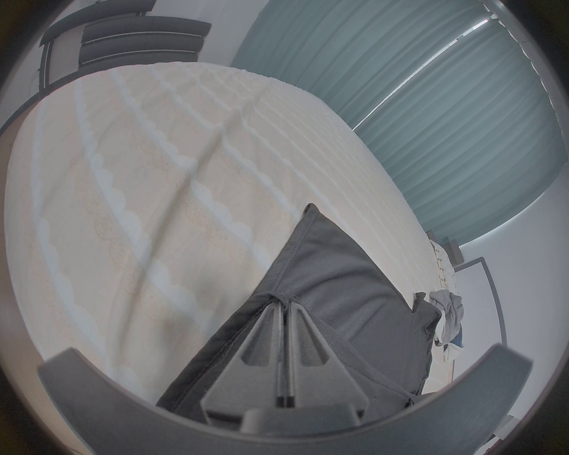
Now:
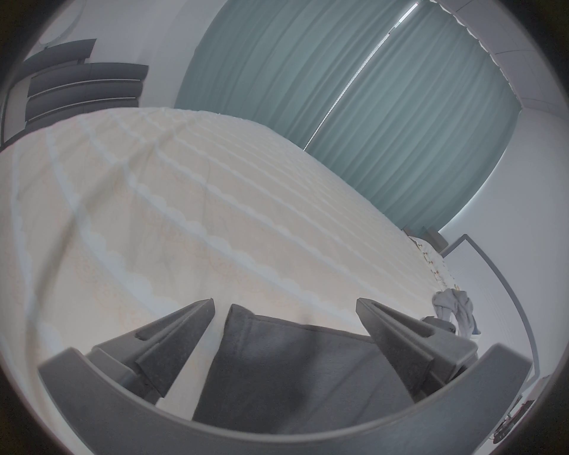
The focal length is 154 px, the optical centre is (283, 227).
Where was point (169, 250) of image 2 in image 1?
[276, 168]
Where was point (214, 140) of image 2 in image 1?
[287, 108]
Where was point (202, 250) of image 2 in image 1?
[292, 175]
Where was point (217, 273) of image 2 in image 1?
[300, 188]
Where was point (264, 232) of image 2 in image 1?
[323, 178]
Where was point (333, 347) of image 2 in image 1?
[354, 250]
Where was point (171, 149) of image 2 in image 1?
[261, 109]
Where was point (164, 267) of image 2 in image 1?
[275, 175]
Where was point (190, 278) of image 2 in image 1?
[288, 185]
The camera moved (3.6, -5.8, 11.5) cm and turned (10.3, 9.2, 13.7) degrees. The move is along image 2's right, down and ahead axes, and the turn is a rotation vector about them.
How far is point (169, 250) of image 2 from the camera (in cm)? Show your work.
Same point in image 1: (276, 168)
Lens distortion: too large to triangulate
Estimated depth ≈ 11.4 cm
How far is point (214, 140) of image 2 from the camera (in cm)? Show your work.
Same point in image 1: (287, 108)
Lens distortion: too large to triangulate
Estimated depth ≈ 33.0 cm
